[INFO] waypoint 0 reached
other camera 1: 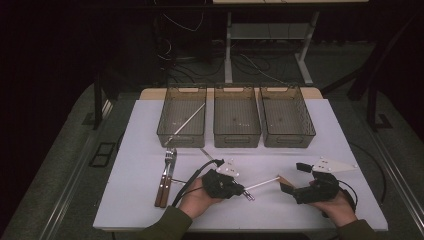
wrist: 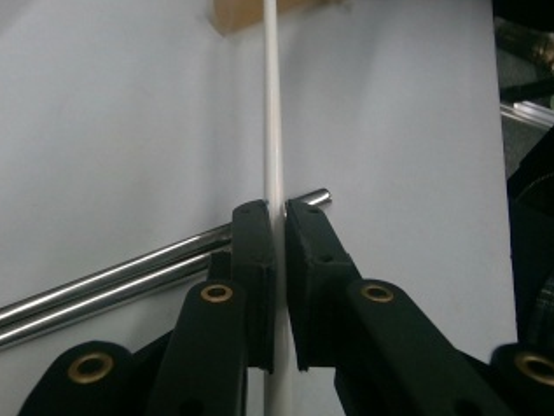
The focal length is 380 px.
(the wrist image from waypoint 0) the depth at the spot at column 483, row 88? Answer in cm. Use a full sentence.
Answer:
The estimated depth of the spot at column 483, row 88 from the camera is 21 centimetres.
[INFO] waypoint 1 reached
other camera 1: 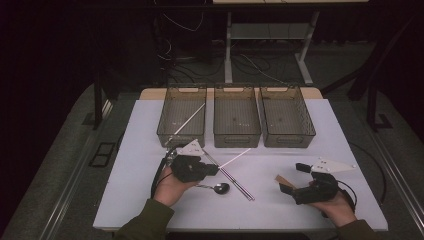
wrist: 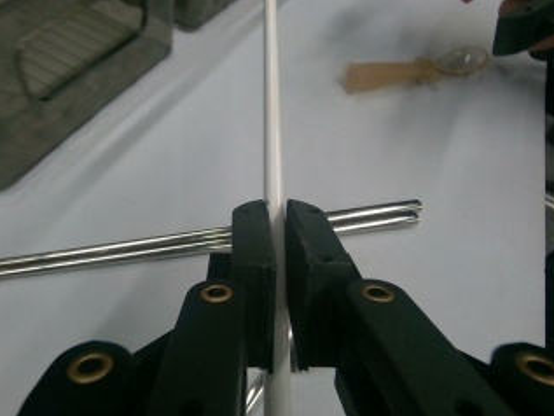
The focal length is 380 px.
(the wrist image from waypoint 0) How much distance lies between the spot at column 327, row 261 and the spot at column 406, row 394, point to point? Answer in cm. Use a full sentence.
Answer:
The vector from the spot at column 327, row 261 to the spot at column 406, row 394 has a length of 3 centimetres.
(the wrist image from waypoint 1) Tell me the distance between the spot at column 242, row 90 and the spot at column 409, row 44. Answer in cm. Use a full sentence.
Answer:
The spot at column 242, row 90 and the spot at column 409, row 44 sit about 17 centimetres from each other.
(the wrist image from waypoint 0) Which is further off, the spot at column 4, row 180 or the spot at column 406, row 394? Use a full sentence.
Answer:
Comparing the spot at column 4, row 180 with the spot at column 406, row 394, the object at greater depth is the spot at column 4, row 180.
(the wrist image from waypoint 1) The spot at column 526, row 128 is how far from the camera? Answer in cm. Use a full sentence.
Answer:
The distance from the camera to the spot at column 526, row 128 is 30 centimetres.
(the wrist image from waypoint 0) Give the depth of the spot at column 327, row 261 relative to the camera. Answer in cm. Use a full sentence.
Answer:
The estimated depth of the spot at column 327, row 261 from the camera is 8 centimetres.
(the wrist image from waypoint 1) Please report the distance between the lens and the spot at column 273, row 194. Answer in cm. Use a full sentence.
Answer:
Relative to the camera, the spot at column 273, row 194 sits at a depth of 12 centimetres.
